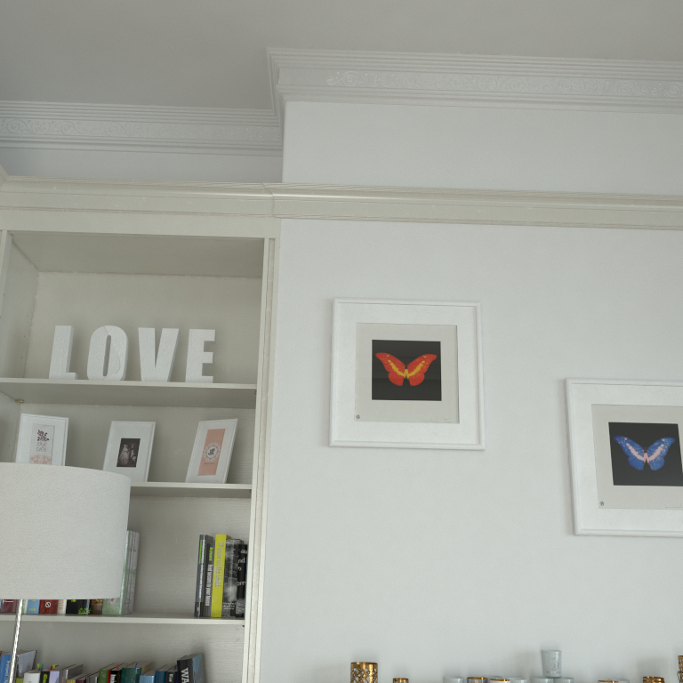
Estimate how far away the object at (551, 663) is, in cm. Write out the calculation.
Edge pixels: (551, 649), (551, 677)
True size ≈ 8.2 cm
Size in the image = 677 - 649 = 28 px
Focal length ≈ 790 px
Distance from the camera = focal length × true size / size in the image = 790 × 8.2 / 28 = 231.4 cm
